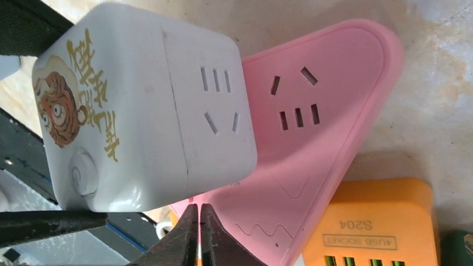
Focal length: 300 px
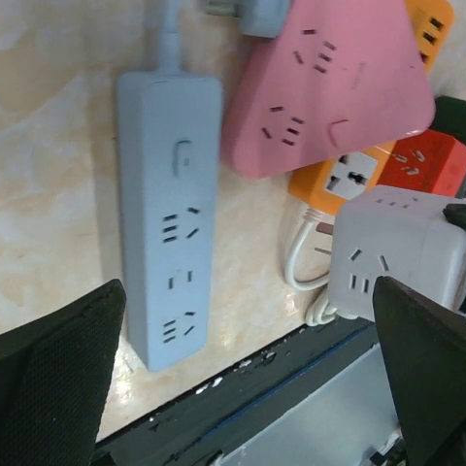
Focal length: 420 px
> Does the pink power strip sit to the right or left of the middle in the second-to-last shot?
right
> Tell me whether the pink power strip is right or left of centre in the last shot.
right
